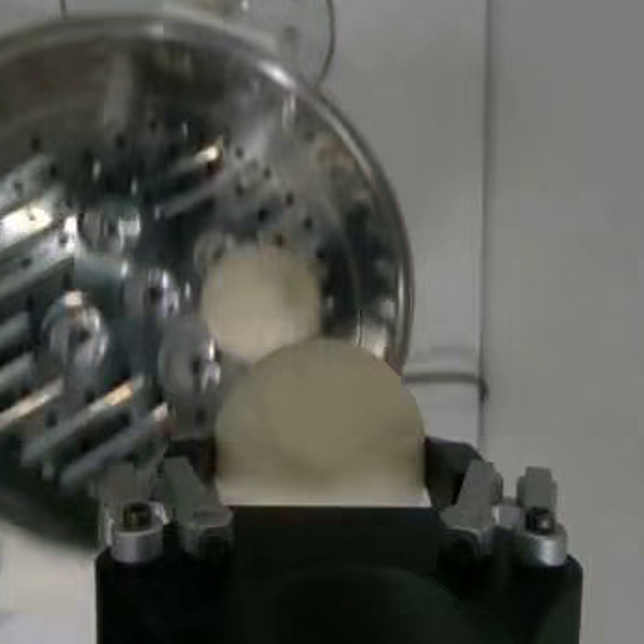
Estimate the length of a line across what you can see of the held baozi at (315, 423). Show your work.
Actual span ≈ 7.6 cm
Edges: (218, 423), (422, 423)
Span in pixels = 422 - 218 = 204 px
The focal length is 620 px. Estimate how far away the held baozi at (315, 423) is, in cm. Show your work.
Distance = focal length · actual span / span in pixels = 620 · 7.6 / 204 = 23.1 cm
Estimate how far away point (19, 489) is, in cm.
34.2
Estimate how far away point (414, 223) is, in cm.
63.9
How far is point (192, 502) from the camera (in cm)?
16.0
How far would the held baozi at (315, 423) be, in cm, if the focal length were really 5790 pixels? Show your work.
Distance = focal length · actual span / span in pixels = 5790 · 7.6 / 204 = 215.7 cm
